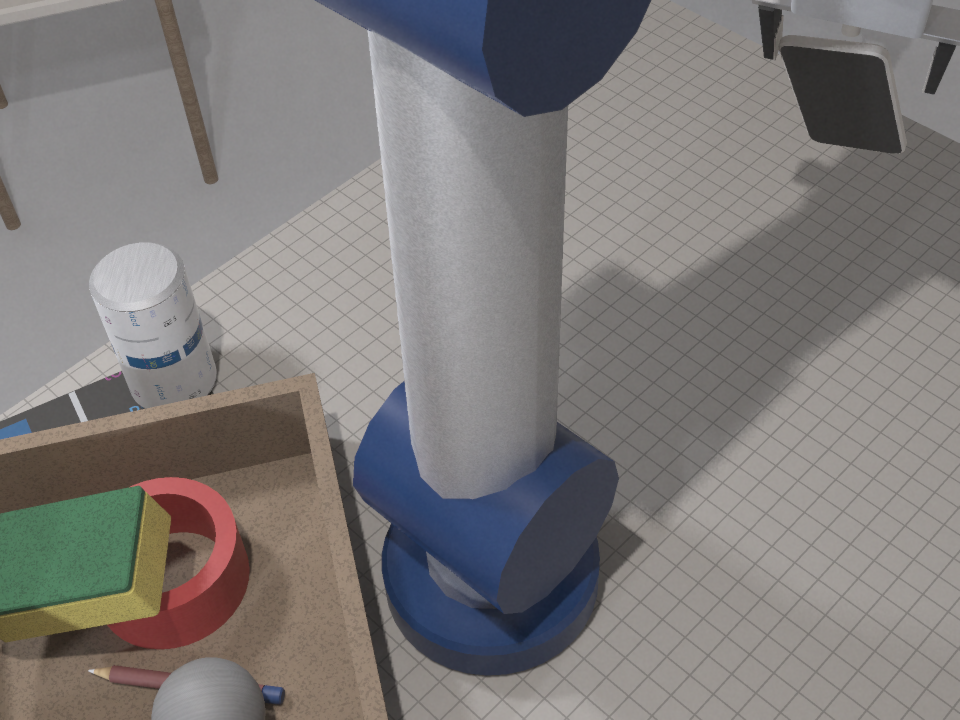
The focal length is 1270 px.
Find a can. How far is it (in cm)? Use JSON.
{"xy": [153, 324], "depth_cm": 87.8}
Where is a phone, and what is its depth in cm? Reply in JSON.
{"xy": [845, 92], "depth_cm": 89.3}
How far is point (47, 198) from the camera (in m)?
2.462
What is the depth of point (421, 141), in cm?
52.3
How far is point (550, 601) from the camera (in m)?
0.803
